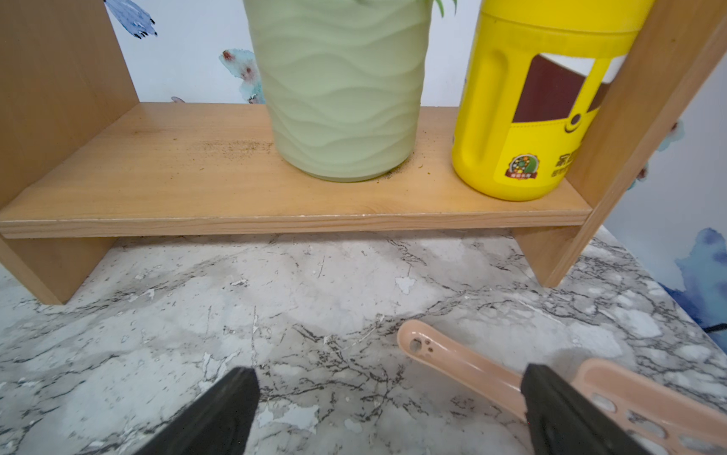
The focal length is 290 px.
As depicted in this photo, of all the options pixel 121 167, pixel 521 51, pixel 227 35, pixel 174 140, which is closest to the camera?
pixel 521 51

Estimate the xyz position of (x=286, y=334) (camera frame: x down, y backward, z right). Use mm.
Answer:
(65, -190, -49)

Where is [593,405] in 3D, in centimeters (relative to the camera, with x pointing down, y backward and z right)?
(4.3, -7.2, 6.0)

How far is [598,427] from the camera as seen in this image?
0.06 meters

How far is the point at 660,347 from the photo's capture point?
0.595ft

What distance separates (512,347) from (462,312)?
37 millimetres

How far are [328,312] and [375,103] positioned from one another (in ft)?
0.43

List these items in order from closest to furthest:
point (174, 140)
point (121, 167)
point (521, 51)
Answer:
1. point (521, 51)
2. point (121, 167)
3. point (174, 140)

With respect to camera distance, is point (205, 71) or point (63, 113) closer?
point (63, 113)

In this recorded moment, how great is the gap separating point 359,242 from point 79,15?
243mm

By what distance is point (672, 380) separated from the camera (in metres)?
0.17

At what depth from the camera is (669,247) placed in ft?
0.82

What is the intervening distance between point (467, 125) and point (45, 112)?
25.7 cm

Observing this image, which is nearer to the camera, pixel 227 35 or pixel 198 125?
pixel 198 125

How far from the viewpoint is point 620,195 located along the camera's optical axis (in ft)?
0.53

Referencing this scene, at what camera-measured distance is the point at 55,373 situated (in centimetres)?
17.6

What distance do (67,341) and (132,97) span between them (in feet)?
0.58

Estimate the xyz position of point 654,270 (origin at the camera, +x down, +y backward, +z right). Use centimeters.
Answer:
(4.0, -26.4, 28.9)

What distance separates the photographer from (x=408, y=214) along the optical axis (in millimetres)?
167

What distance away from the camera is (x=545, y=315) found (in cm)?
19.9

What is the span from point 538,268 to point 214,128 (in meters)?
0.28

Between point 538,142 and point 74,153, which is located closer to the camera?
point 538,142

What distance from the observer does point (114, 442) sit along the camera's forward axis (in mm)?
152
